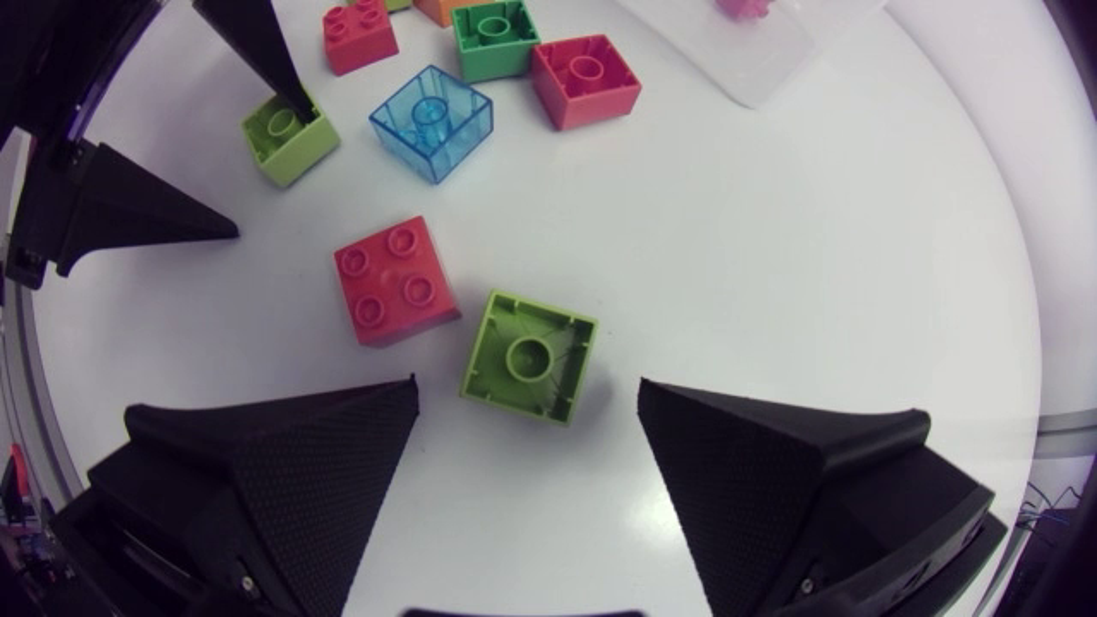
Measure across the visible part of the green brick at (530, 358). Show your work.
Physical span ~ 3.2 cm
Edge pixels: (474, 341), (583, 374)
Span in the image = sqrt((583 - 474)**2 + (374 - 341)**2) = 114 px
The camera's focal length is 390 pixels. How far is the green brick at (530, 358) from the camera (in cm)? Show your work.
Depth = focal length * physical span / span in the image = 390 * 3.2 / 114 = 10.9 cm
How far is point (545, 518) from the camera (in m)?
0.116
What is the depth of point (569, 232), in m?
0.137
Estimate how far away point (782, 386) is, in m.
0.130
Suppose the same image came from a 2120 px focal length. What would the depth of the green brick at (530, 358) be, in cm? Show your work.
Depth = focal length * physical span / span in the image = 2120 * 3.2 / 114 = 59.5 cm
